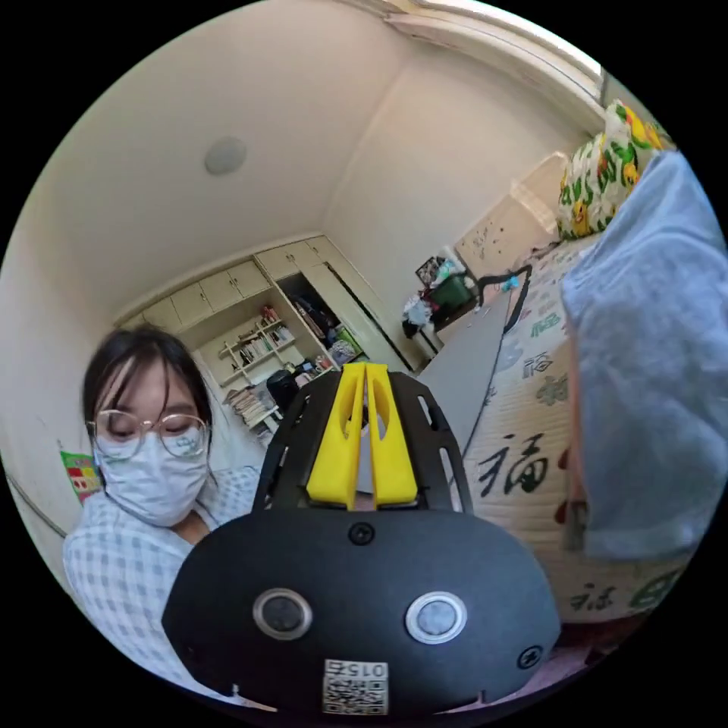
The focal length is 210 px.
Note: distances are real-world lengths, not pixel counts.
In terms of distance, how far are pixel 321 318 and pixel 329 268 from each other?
0.855 m

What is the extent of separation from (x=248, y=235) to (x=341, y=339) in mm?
1999

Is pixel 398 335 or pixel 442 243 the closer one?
pixel 442 243

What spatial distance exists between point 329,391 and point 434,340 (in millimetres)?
2415

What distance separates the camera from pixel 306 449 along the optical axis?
0.070m

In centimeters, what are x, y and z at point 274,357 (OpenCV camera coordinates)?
(-132.5, -16.2, 294.2)

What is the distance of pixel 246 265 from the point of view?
8.617 ft

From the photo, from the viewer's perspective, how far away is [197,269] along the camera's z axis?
2171mm

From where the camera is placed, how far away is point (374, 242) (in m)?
2.753

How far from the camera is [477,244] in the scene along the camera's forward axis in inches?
72.17

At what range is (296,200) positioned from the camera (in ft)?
7.519

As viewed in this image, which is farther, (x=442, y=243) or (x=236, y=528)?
(x=442, y=243)

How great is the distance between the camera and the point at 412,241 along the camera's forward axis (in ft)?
7.852

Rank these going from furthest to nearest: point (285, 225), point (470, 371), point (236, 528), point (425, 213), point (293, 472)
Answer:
point (285, 225) > point (425, 213) > point (470, 371) > point (293, 472) > point (236, 528)

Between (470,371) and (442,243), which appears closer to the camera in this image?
(470,371)

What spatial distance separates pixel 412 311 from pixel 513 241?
131.6 centimetres

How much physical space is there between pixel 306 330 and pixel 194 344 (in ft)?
5.359

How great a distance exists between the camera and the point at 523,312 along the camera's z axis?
1.989ft

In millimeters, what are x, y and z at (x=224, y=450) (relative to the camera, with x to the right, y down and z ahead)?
(-1872, 1083, 2368)

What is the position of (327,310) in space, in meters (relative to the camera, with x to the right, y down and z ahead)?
(-0.553, -0.845, 3.012)

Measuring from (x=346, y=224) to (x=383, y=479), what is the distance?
3.613 m

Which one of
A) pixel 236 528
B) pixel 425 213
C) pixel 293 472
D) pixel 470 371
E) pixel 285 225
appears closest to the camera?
pixel 236 528

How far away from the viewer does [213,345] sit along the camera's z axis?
2649 millimetres
